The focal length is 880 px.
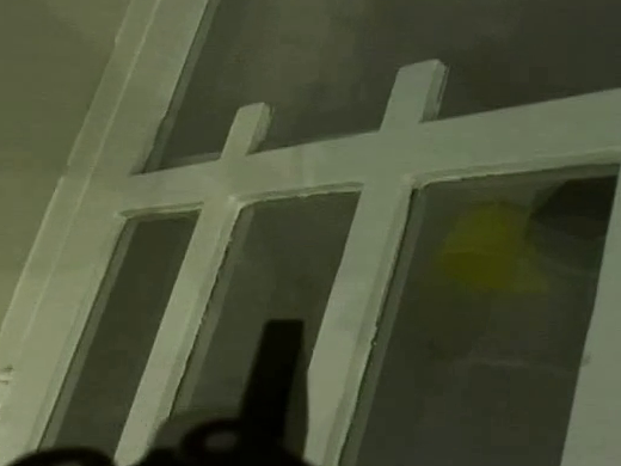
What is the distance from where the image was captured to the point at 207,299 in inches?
18.37

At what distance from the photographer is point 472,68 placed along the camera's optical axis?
0.407m

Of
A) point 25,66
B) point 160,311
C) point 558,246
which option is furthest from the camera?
point 25,66

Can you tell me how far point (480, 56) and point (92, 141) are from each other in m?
0.341

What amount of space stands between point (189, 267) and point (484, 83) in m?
0.188

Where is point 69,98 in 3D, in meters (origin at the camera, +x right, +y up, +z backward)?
(-0.178, 0.100, -0.668)

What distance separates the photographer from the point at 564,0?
39.1 cm

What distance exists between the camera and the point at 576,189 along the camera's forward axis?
32.9 centimetres

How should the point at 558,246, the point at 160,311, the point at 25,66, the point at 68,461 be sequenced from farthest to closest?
the point at 25,66, the point at 160,311, the point at 558,246, the point at 68,461

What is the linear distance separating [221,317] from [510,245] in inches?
6.66

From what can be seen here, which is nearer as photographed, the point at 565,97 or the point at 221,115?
the point at 565,97

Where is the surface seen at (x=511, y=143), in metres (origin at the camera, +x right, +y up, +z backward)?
(0.080, 0.036, -0.344)

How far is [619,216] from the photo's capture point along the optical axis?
29.1 cm

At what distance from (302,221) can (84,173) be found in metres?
0.255

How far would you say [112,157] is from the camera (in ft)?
2.049

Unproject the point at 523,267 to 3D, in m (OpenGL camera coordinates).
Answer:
(0.087, -0.014, -0.351)

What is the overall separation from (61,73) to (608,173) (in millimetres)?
466

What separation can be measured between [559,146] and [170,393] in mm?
235

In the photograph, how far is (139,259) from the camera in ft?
1.840

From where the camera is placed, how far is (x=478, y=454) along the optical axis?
1.069 ft

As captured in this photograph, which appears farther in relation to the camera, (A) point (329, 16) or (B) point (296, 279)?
(A) point (329, 16)

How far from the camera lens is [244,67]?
0.572 m

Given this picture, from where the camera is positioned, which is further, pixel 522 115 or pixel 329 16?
pixel 329 16
